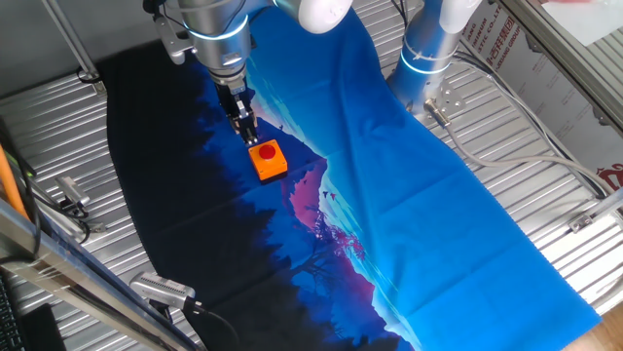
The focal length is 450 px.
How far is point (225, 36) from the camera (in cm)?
68.7
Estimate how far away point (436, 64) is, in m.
1.06
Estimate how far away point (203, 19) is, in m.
0.65
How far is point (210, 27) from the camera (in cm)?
66.0
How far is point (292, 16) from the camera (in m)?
0.65
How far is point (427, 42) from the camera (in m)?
1.00
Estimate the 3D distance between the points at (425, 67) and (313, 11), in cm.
52.7
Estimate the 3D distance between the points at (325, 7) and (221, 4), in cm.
14.7
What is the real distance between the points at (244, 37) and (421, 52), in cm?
48.2
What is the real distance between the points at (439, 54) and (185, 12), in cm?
60.8
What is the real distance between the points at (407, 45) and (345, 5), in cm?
45.8
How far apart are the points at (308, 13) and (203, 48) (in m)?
0.19
